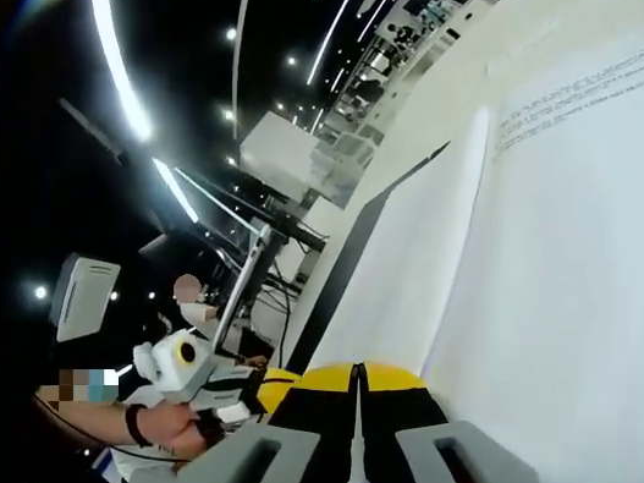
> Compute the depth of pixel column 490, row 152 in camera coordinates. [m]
0.132 m from the camera.
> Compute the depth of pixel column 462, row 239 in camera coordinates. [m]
0.124 m from the camera.
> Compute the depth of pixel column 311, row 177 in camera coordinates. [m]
4.236 m from the camera.
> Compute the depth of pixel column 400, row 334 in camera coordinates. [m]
0.134 m from the camera.
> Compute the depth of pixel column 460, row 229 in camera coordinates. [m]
0.130 m from the camera.
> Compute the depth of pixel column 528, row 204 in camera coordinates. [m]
0.084 m from the camera.
